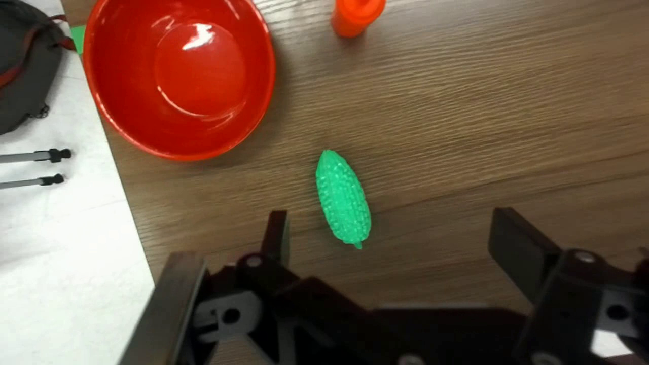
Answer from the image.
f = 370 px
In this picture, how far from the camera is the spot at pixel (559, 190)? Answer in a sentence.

The range from the camera to the spot at pixel (559, 190) is 379mm.

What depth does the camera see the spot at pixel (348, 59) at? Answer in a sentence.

From the viewpoint of this photo, the spot at pixel (348, 59) is 356mm away.

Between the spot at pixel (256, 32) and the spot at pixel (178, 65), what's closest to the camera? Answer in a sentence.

Of the spot at pixel (256, 32) and the spot at pixel (178, 65), the shallower in depth is the spot at pixel (256, 32).

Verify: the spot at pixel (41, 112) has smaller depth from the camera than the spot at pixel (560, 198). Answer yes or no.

no

